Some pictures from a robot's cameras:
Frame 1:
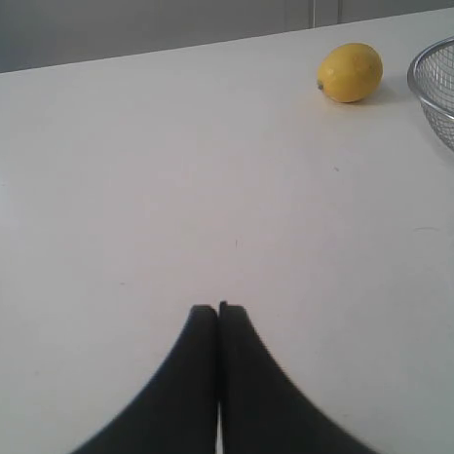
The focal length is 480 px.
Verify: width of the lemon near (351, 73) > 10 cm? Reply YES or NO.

NO

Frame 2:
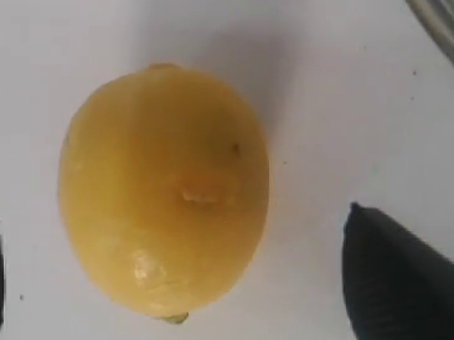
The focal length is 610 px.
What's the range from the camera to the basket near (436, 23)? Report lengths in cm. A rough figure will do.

12 cm

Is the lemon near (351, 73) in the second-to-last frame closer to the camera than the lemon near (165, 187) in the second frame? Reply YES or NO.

NO

